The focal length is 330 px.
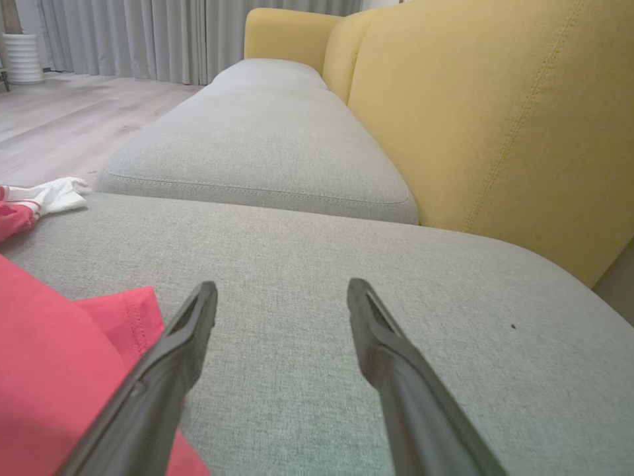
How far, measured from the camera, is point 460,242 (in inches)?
15.10

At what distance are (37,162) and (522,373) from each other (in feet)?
5.57

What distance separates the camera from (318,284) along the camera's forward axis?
24.8cm

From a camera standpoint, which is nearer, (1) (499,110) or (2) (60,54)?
(1) (499,110)

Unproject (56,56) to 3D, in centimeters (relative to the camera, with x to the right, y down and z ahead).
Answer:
(-259.1, -182.9, 302.8)

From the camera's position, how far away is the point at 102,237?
9.80 inches

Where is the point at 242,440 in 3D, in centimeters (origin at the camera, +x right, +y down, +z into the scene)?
(-3.4, 9.4, 14.0)

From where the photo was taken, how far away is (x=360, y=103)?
1238 mm

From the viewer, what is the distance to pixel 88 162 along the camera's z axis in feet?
4.27

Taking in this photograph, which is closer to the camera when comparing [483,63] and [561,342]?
[561,342]

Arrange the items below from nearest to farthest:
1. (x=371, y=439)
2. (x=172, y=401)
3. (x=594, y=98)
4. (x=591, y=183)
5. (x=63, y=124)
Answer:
(x=172, y=401), (x=371, y=439), (x=594, y=98), (x=591, y=183), (x=63, y=124)

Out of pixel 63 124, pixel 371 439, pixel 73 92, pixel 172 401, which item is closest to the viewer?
pixel 172 401

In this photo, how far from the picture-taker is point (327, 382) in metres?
0.18

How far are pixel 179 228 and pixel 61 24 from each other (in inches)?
159.47

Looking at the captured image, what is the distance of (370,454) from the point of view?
0.488ft

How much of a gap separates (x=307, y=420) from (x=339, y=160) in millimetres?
502

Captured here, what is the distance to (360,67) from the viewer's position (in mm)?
1314

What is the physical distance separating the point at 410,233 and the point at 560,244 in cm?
31.5

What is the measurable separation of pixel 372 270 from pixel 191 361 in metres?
0.22

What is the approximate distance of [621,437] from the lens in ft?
0.62

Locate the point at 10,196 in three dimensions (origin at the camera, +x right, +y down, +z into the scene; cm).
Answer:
(-25.6, -3.7, 24.3)

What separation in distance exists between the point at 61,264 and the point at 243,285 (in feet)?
0.43

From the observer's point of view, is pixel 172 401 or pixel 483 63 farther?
pixel 483 63
